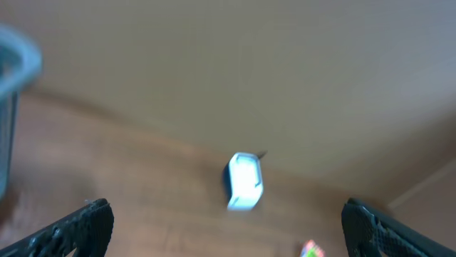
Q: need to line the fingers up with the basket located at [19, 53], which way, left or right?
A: left
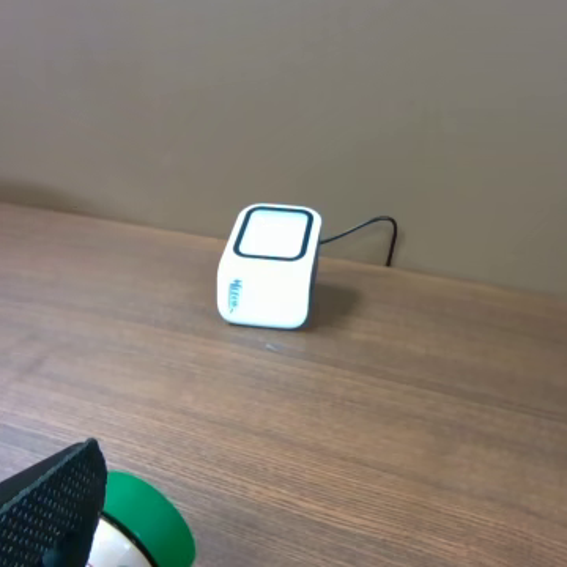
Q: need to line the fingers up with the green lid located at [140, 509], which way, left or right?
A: left
